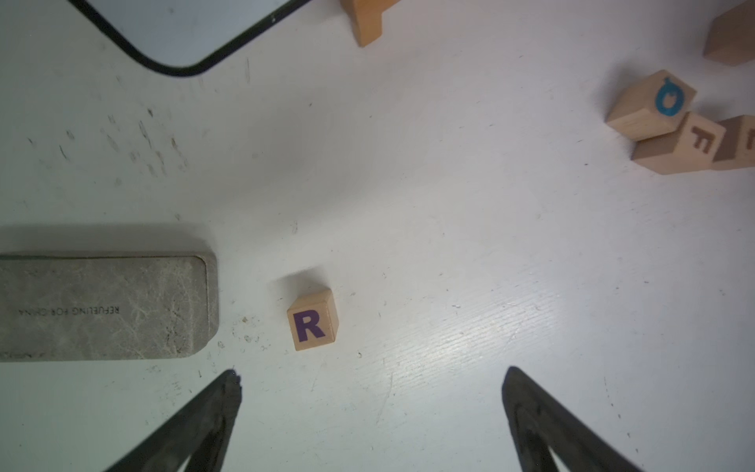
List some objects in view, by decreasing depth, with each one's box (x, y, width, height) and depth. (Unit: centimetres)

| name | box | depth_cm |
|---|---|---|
| wooden letter block | [287, 289, 52, 62] | 18.8 |
| wooden letter block | [606, 70, 90, 71] | 18.4 |

